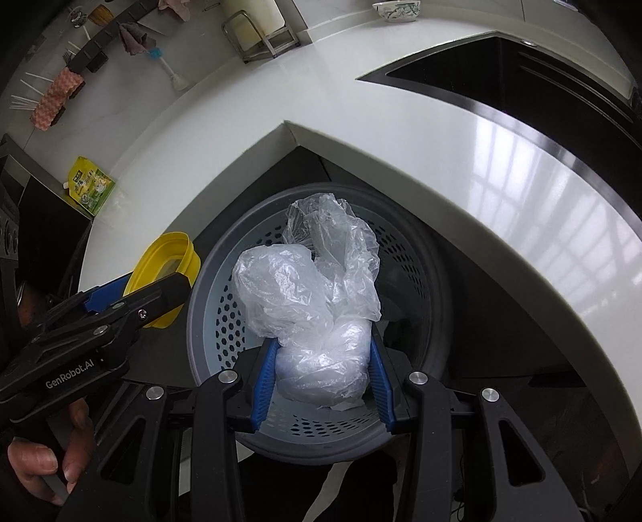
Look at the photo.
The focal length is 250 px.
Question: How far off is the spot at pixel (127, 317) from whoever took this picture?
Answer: approximately 8.7 cm

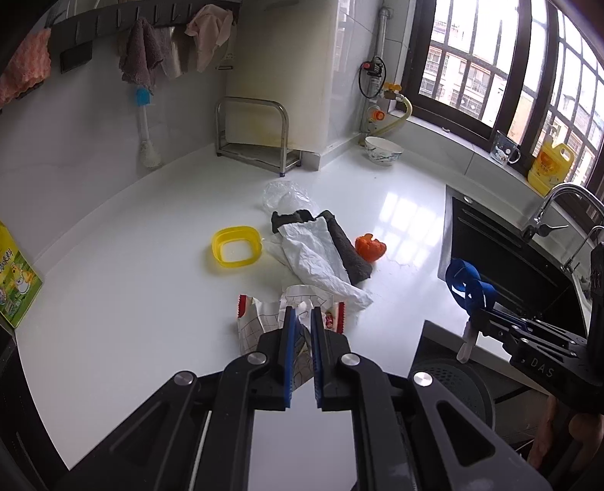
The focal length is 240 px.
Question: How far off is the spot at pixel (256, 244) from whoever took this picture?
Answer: approximately 35.0 cm

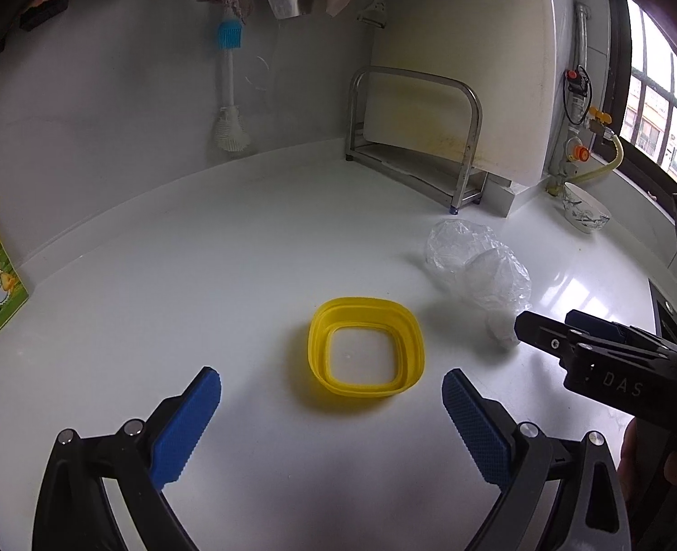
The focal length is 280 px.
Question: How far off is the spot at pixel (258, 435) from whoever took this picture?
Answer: approximately 13.4 cm

